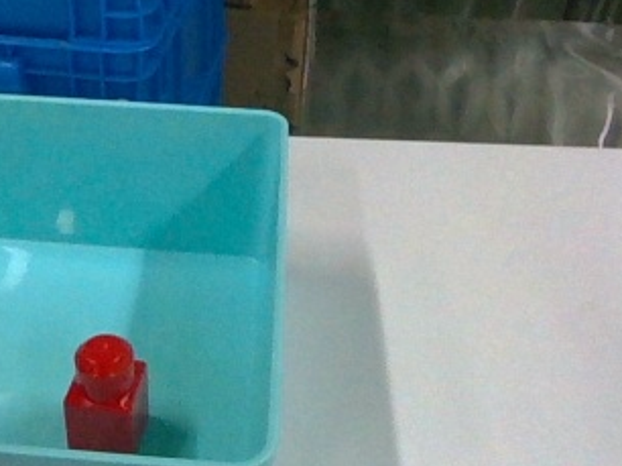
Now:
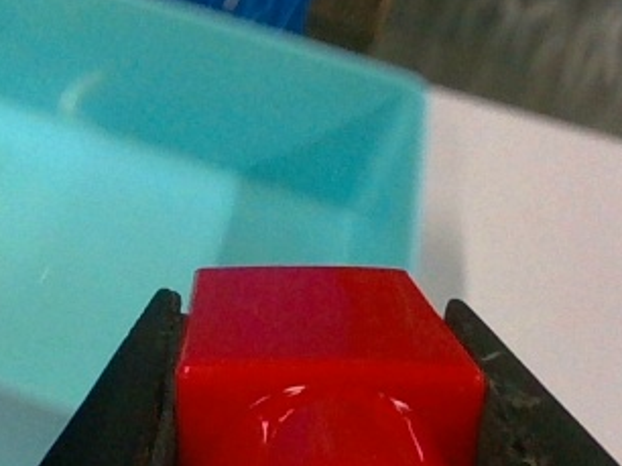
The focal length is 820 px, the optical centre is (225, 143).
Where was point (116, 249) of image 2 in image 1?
[30, 337]
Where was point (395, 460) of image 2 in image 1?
on the gripper
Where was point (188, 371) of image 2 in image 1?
on the gripper
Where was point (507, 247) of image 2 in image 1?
[416, 257]
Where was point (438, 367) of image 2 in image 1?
on the gripper
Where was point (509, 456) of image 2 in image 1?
on the gripper
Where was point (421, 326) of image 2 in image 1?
on the gripper
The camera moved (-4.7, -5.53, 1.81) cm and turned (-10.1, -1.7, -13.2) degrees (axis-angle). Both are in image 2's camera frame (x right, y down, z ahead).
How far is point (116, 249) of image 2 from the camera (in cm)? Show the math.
In image 1: (30, 337)
Lens distortion: small
Without the rotation = (30, 337) rotated by (10.1, 1.7, 13.2) degrees = (37, 144)
Shift in y = 144 - 249 = -105 px
Pixels from centre = 144 - 143 = 1 px
Depth = (focal length * move down - pixels from centre * move ahead) / shift = (820 * (-5.53) - 1 * 1.81) / (-105) = (-4534.6 - 1.81) / (-105) = -4536.41 / (-105) = 43.2 cm
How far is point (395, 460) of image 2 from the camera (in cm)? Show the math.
In image 1: it moves with the camera, so can't triangulate
Depth ≈ 7.0 cm
